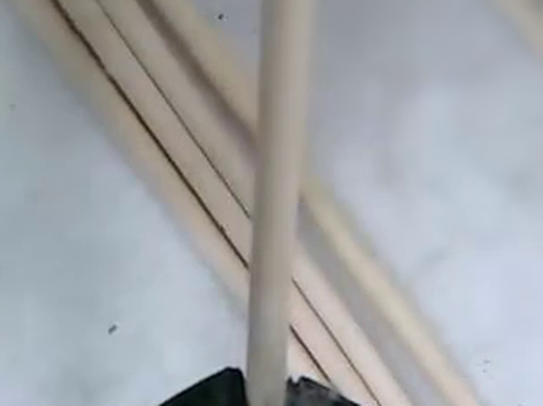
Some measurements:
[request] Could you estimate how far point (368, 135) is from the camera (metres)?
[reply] Around 0.168 m.
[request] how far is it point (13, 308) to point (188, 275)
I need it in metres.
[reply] Roughly 0.037 m.
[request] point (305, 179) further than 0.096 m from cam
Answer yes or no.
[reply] Yes.
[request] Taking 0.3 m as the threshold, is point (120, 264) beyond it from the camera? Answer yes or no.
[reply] No.
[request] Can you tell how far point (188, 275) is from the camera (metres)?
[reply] Somewhere near 0.169 m.
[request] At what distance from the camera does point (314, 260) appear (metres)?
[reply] It's 0.171 m away.
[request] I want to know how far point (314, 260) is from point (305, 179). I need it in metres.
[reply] Estimated: 0.018 m.
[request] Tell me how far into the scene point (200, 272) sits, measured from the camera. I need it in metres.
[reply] About 0.169 m.
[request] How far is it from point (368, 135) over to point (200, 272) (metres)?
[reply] approx 0.045 m
